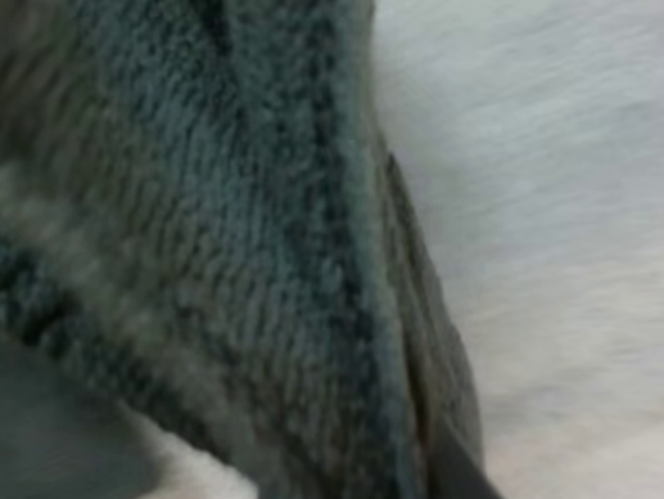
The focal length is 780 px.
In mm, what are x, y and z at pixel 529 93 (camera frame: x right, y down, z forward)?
(58, -46, 232)

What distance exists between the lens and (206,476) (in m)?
0.243

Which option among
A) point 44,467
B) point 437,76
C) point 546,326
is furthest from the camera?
point 546,326

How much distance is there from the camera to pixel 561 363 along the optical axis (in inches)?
10.25

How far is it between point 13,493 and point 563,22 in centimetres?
19.7

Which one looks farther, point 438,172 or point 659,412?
point 659,412

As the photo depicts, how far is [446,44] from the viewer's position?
0.731ft

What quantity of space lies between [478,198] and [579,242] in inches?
1.52

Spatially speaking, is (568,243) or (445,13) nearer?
(445,13)

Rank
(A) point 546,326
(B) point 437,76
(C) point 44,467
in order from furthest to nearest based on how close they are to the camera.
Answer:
(A) point 546,326, (B) point 437,76, (C) point 44,467

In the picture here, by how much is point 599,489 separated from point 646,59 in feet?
0.487

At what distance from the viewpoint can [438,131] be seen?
0.752 ft

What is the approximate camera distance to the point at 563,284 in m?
0.252

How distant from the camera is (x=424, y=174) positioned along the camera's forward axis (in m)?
0.232

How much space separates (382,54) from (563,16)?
2.18 inches

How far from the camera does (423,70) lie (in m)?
0.223

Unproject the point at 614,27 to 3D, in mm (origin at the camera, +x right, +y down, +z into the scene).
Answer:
(83, -65, 233)

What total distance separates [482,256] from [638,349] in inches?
2.72

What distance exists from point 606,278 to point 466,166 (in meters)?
0.064

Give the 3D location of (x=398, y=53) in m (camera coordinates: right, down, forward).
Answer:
(0.019, -0.055, 0.220)

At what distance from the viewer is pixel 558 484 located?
0.900 ft

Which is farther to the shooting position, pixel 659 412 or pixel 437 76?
pixel 659 412

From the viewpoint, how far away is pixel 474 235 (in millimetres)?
241
